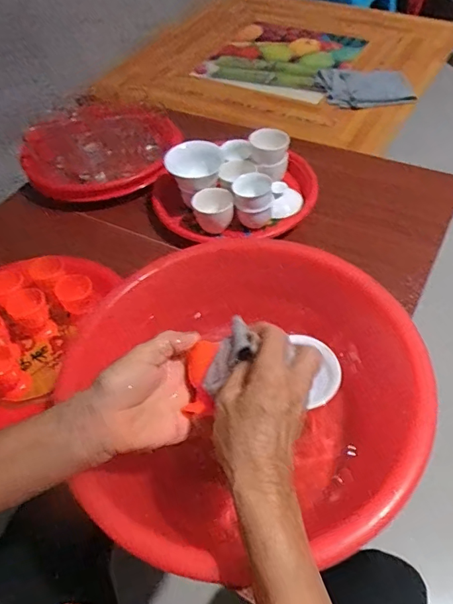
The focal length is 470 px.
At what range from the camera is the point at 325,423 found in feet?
1.539

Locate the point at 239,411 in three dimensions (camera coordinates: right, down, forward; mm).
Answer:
(9, 74, 315)

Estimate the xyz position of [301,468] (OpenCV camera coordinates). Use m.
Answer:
(0.071, 0.159, 0.444)

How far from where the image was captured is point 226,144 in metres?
0.750

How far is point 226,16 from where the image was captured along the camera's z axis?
1198mm

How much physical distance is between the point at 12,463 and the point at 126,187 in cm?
48.1

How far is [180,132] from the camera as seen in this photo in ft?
2.721

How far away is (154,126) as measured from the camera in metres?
0.815

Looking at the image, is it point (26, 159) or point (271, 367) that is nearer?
point (271, 367)

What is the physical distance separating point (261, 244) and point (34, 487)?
0.319 m

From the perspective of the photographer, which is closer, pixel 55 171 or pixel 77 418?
pixel 77 418

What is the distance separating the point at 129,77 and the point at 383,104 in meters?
0.685

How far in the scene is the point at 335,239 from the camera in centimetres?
65.7

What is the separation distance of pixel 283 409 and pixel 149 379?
0.113 m

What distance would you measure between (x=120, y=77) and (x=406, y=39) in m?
0.723

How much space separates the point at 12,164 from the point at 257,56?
640 mm

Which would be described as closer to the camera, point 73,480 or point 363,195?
point 73,480

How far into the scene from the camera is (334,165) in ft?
2.482

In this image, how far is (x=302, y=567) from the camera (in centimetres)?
26.9

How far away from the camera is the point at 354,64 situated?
1.074 metres

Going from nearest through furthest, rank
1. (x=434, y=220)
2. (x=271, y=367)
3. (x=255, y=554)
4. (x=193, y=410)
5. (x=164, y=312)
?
(x=255, y=554) → (x=271, y=367) → (x=193, y=410) → (x=164, y=312) → (x=434, y=220)

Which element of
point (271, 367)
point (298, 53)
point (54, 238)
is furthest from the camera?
point (298, 53)

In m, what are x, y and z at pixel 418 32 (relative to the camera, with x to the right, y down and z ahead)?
(0.464, -0.650, 1.121)
